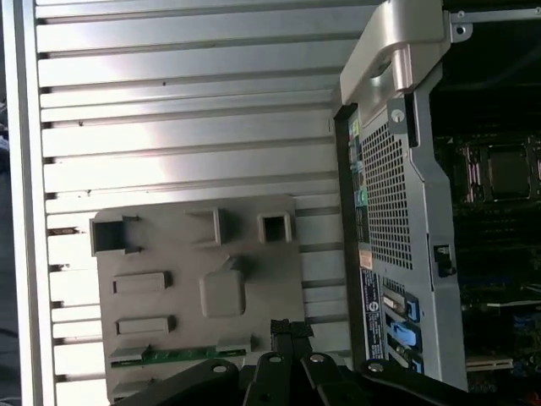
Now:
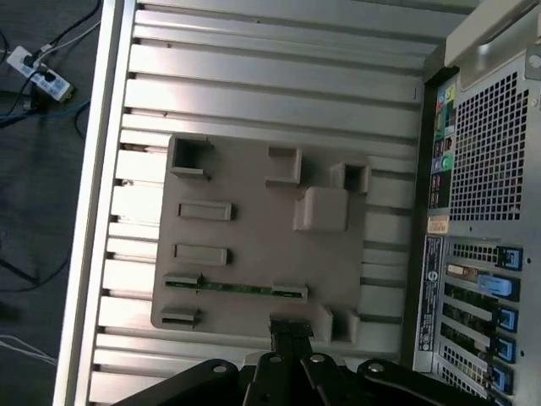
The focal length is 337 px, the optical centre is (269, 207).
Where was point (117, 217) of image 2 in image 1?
[59, 302]
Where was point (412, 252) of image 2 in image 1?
[349, 287]
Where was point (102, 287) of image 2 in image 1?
[55, 374]
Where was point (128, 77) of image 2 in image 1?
[44, 162]
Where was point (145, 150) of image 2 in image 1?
[76, 230]
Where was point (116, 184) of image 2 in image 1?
[51, 271]
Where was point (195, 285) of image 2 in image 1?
[140, 360]
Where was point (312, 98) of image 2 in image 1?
[228, 150]
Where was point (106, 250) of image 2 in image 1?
[53, 337]
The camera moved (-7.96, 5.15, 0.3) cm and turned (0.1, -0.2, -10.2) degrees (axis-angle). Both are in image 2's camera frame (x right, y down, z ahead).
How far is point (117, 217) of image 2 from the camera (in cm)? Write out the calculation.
In image 1: (59, 302)
Lens distortion: small
With the camera's turn undone = (59, 302) rotated by (-0.1, 0.2, 10.2) degrees = (47, 264)
Shift in x = 47 - 117 = -70 px
Pixels from centre = 47 - 269 = -222 px
Depth = (focal length * move right - pixels from centre * move ahead) / shift = (337 * (-7.96) - (-222) * 0.3) / (-70) = (-2682.52 - (-66.6)) / (-70) = -2615.92 / (-70) = 37.4 cm
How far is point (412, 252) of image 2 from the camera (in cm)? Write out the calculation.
In image 1: (349, 287)
Lens distortion: small
With the camera's turn undone = (349, 287) rotated by (-0.1, 0.2, 10.2) degrees = (335, 301)
Shift in x = 335 - 412 = -77 px
Pixels from centre = 335 - 269 = 66 px
Depth = (focal length * move right - pixels from centre * move ahead) / shift = (337 * (-7.96) - 66 * 0.3) / (-77) = (-2682.52 - 19.8) / (-77) = -2702.32 / (-77) = 35.1 cm
